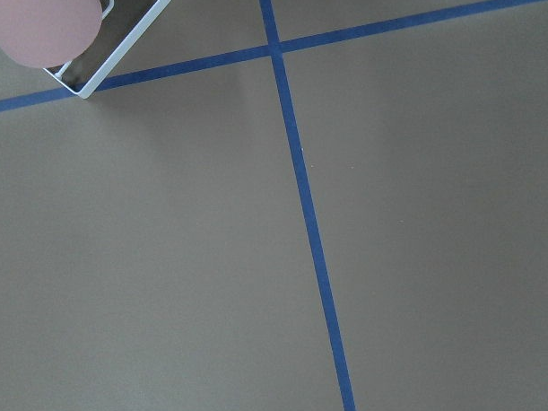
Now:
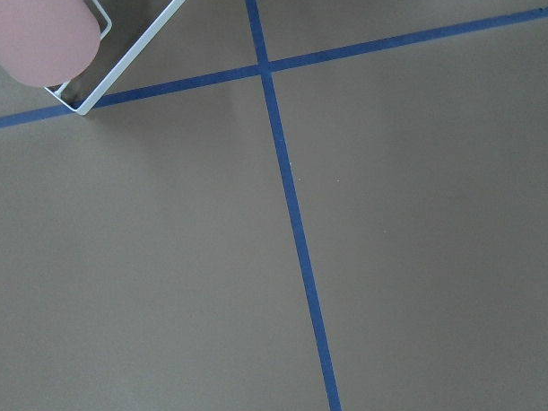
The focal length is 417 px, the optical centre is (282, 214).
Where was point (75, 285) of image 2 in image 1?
[79, 276]
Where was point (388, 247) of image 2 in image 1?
[405, 237]
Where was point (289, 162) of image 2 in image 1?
[301, 148]
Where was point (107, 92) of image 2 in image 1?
[109, 74]
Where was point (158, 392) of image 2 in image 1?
[165, 387]
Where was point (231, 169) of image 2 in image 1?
[240, 155]
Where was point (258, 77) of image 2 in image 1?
[268, 58]
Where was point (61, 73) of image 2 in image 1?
[62, 53]
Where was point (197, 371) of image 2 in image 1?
[205, 366]
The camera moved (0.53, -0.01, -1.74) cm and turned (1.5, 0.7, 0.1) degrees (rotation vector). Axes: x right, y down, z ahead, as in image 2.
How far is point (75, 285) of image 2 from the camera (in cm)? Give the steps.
In image 1: (79, 276)
Lens distortion: small
Corrected for the turn = (79, 276) rotated by (-1.5, -0.7, -0.1) degrees = (72, 288)
Disparity in x = 72 - 75 = -3 px, too small to triangulate
Depth by eye ≈ 37.4 cm
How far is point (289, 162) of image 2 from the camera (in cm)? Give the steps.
In image 1: (301, 148)
Lens distortion: small
Corrected for the turn = (301, 148) rotated by (-1.5, -0.7, -0.1) degrees = (296, 159)
Disparity in x = 296 - 289 = 7 px, too small to triangulate
Depth by eye ≈ 38.2 cm
